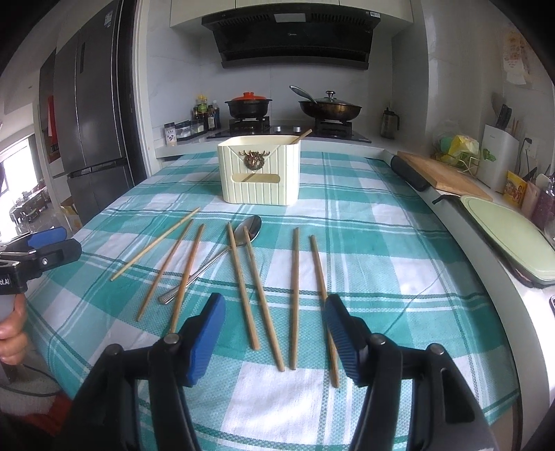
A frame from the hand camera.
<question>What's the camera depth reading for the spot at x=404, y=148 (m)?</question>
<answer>It's 0.785 m away.</answer>
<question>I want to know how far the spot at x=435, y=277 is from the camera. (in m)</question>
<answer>Close to 0.249 m.</answer>
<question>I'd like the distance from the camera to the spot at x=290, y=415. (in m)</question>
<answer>I'd say 0.132 m.</answer>
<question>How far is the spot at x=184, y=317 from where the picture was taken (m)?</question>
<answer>0.217 m or so.</answer>
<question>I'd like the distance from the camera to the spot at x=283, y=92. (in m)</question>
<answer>Looks like 1.111 m.</answer>
